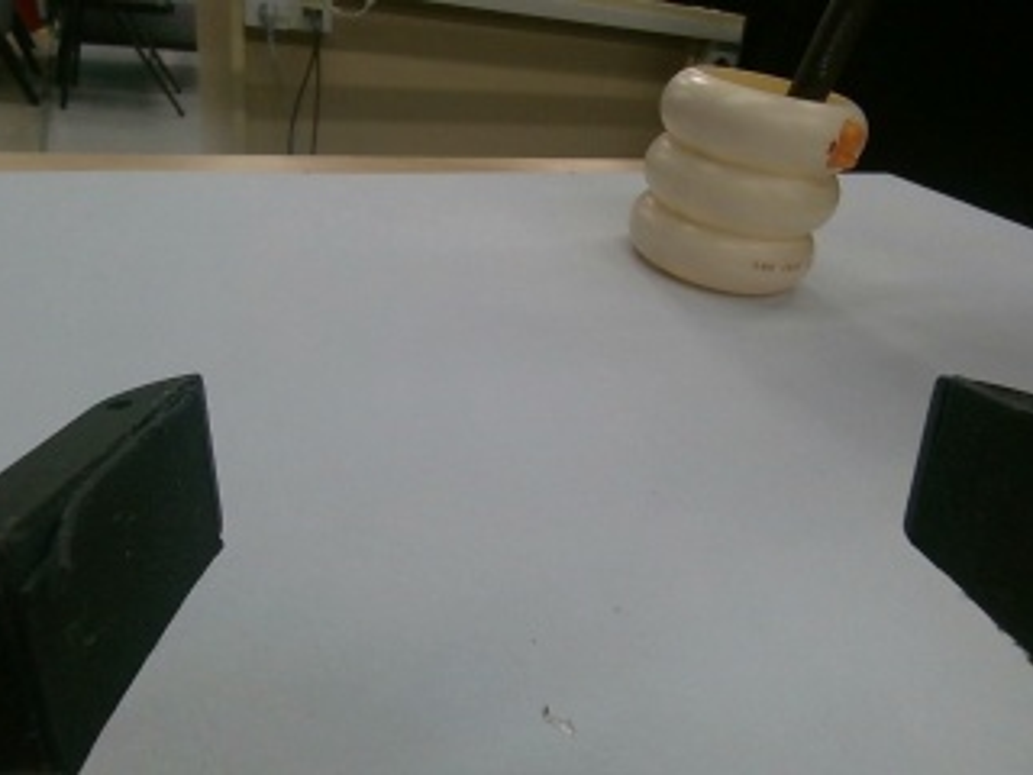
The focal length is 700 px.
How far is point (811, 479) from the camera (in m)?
0.24
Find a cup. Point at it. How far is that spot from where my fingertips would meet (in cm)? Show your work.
Where the fingertips would meet: at (550, 400), depth ~ 11.2 cm
Cup: at (750, 153), depth ~ 33.1 cm
Forward = object depth - fingertip depth = 33.1 - 11.2 = 21.9 cm
Right of the fingertips ~ 11.5 cm
Down from the fingertips ~ -11.3 cm
Straight-line distance = sqrt(forward**2 + right**2 + down**2) = sqrt(21.9**2 + 11.5**2 + (-11.3)**2) = 27.2 cm
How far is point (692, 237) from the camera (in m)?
0.36
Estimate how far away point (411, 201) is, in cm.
41.6
